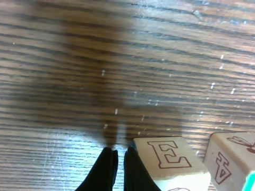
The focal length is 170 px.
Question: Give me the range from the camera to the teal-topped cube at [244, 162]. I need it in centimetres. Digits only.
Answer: 8.6

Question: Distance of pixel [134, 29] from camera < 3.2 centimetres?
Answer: no

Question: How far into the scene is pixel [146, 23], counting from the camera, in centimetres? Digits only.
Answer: 8.0

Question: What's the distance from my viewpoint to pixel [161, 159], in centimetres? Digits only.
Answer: 8.8

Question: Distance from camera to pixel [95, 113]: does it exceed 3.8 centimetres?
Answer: yes

